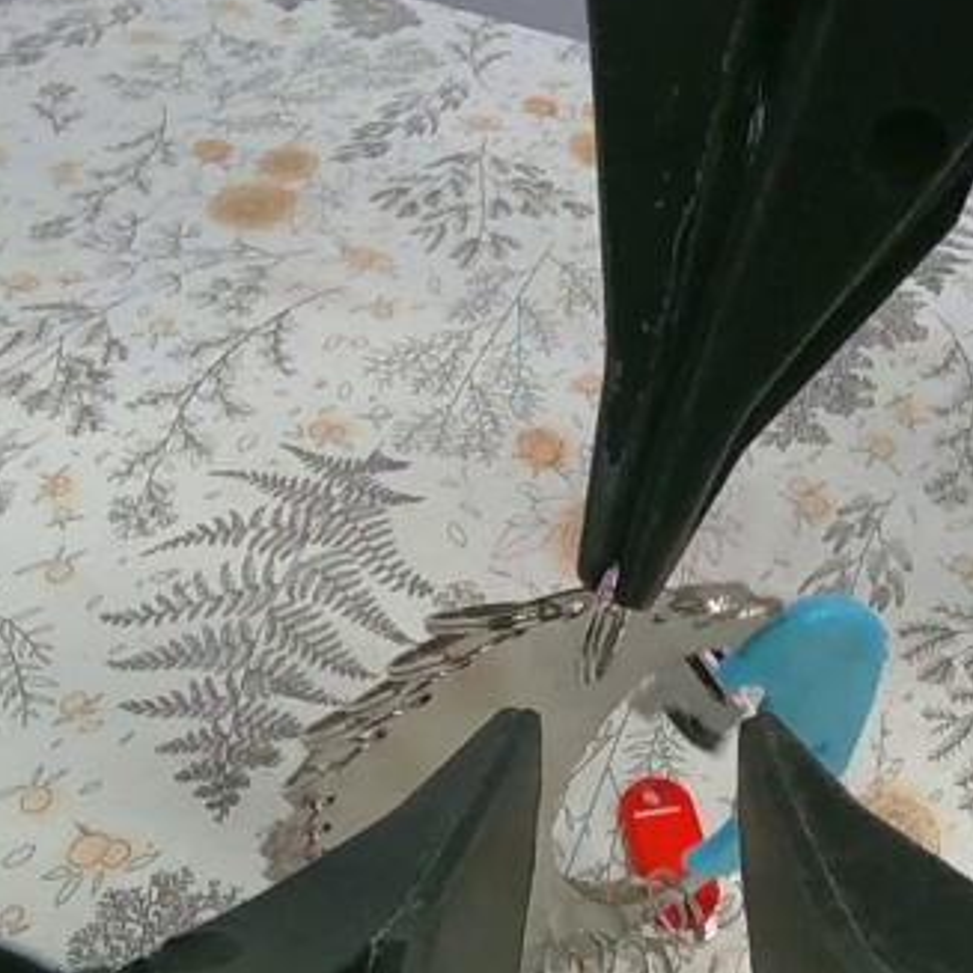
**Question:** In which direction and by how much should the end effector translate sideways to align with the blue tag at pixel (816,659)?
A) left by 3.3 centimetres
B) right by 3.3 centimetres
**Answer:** B

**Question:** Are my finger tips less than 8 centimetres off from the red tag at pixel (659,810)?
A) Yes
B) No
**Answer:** B

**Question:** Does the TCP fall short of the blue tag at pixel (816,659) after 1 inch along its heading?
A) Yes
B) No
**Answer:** A

